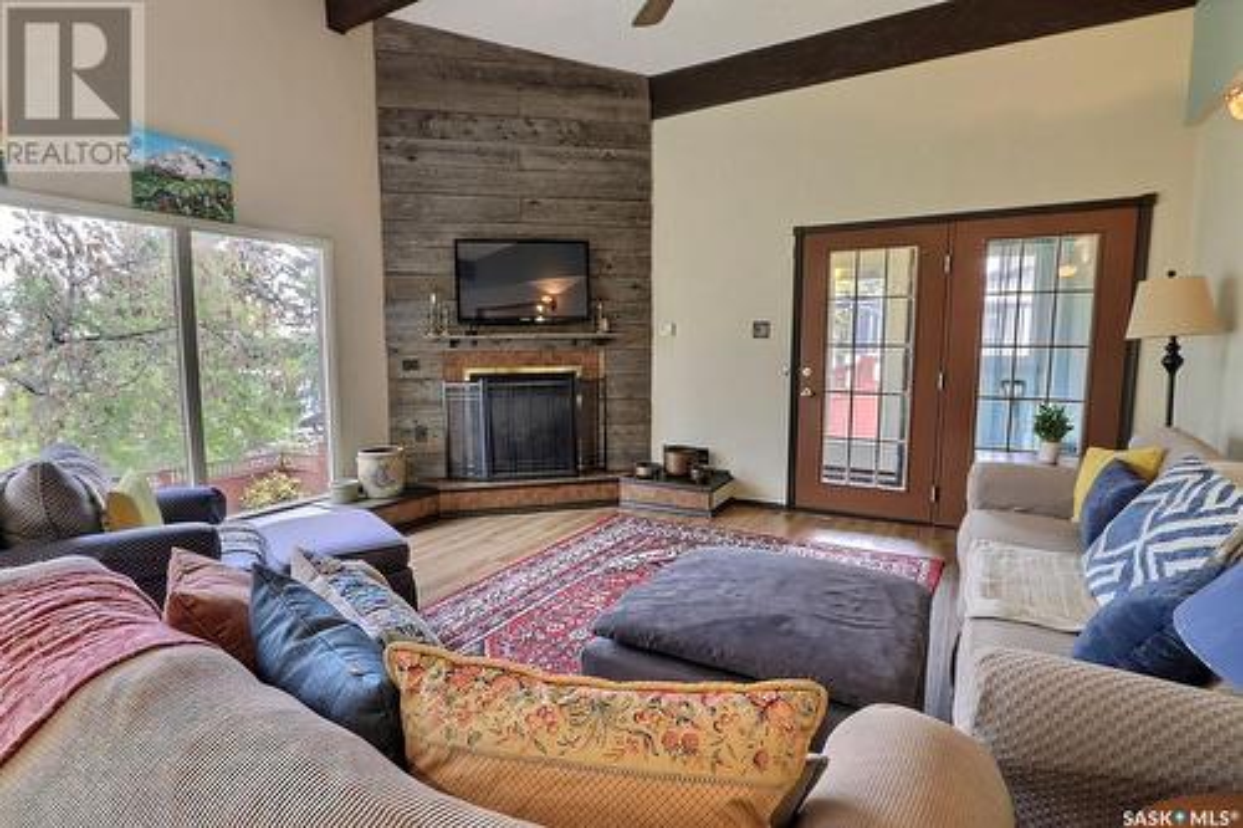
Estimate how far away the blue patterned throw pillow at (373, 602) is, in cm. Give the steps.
Endpoints: (298, 547), (430, 644)
Real size ≈ 30.0 cm
Apparent size = √((430 - 298)² + (644 - 547)²) = 164 px
Focal length ≈ 650 px
Distance from the camera = focal length · real size / apparent size = 650 · 30.0 / 164 = 118.9 cm
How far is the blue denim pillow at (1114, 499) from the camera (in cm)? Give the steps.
Endpoints: (1149, 478), (1082, 548)
Real size ≈ 33.8 cm
Apparent size = √((1149 - 1082)² + (548 - 478)²) = 97 px
Distance from the camera = focal length · real size / apparent size = 650 · 33.8 / 97 = 226.5 cm
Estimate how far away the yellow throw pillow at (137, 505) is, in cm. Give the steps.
Endpoints: (103, 518), (163, 518)
Real size ≈ 21.4 cm
Apparent size = 163 - 103 = 60 px
Distance from the camera = focal length · real size / apparent size = 650 · 21.4 / 60 = 231.8 cm
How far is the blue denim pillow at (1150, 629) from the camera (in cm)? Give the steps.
Endpoints: (1074, 657), (1224, 570)
Real size ≈ 34.7 cm
Apparent size = √((1224 - 1074)² + (657 - 570)²) = 173 px
Distance from the camera = focal length · real size / apparent size = 650 · 34.7 / 173 = 130.4 cm
